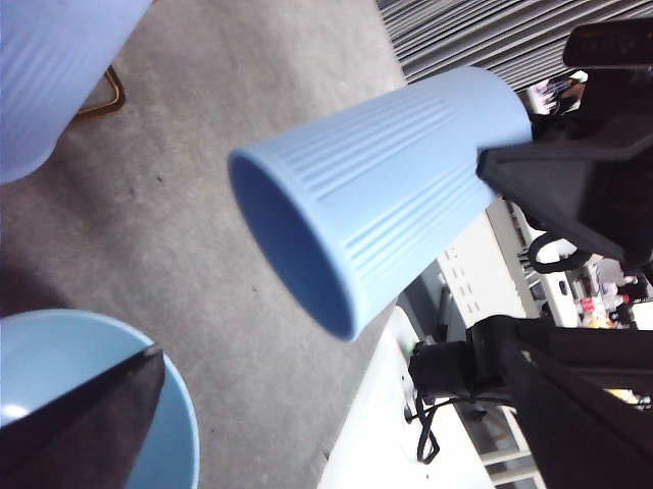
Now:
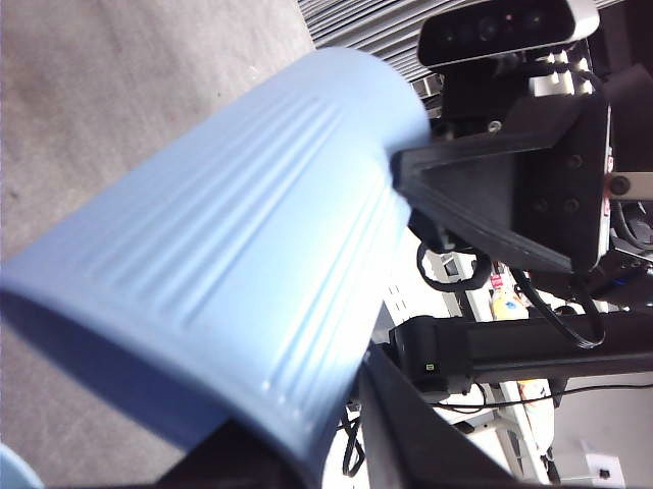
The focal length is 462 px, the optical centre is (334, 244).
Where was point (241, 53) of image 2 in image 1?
[333, 70]
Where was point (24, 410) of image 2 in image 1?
[162, 345]
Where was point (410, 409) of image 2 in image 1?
on the gripper
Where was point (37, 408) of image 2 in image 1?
[171, 345]
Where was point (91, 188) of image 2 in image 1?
[213, 179]
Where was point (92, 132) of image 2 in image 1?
[215, 134]
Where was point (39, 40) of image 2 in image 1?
[178, 58]
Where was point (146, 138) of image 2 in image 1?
[255, 140]
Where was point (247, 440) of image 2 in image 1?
on the gripper
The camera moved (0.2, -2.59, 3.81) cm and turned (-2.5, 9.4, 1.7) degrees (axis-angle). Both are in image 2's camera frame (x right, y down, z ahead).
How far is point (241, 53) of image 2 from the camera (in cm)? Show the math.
Same point in image 1: (333, 70)
Lens distortion: small
Corrected for the turn = (333, 70) rotated by (2.5, -9.4, -1.7) degrees = (250, 45)
Parallax in x = 250 − 241 = 9 px, too small to triangulate
Estimated depth ≈ 52.0 cm
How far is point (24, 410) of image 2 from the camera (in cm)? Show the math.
Same point in image 1: (162, 345)
Lens distortion: small
Corrected for the turn = (162, 345) rotated by (2.5, -9.4, -1.7) degrees = (74, 338)
Parallax in y = 338 − 410 = -72 px
Pixels from centre = 338 − 244 = 94 px
Depth = (focal length × move down − pixels from centre × move ahead) ÷ parallax = (462 × (-2.59) − 94 × 3.81) ÷ (-72) = (-1196.58 − 358.14) ÷ (-72) = -1554.72 ÷ (-72) = 21.6 cm
